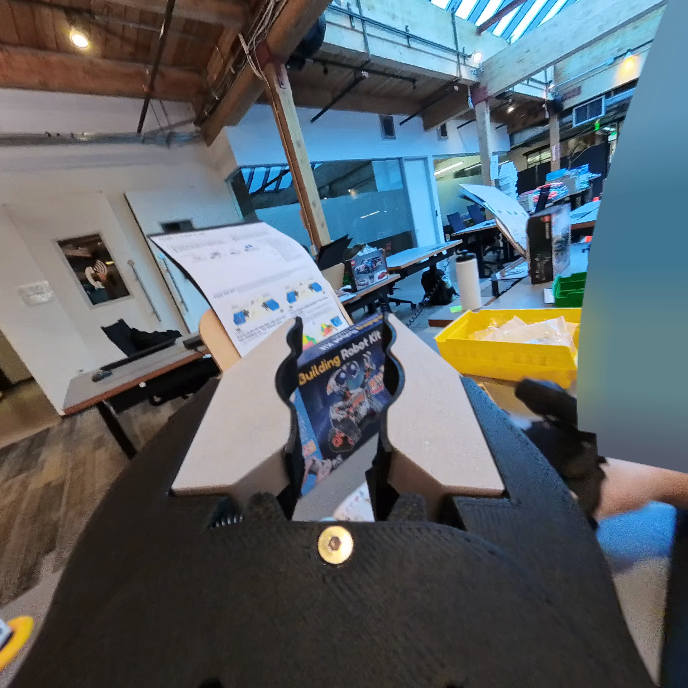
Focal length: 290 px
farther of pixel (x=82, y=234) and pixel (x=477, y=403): pixel (x=82, y=234)
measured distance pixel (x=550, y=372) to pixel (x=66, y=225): 485 centimetres
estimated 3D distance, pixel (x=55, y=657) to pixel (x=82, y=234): 485 centimetres
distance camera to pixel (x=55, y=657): 4 centimetres
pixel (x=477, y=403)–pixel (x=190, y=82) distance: 507 centimetres
